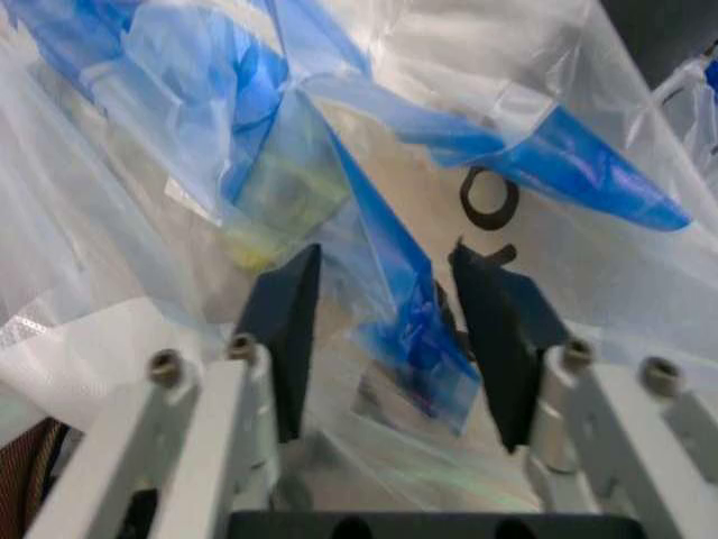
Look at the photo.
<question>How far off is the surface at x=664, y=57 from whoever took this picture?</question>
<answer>approx. 51.8 cm</answer>
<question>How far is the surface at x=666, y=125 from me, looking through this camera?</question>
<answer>approx. 50.1 cm</answer>
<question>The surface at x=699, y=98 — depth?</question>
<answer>approx. 50.3 cm</answer>
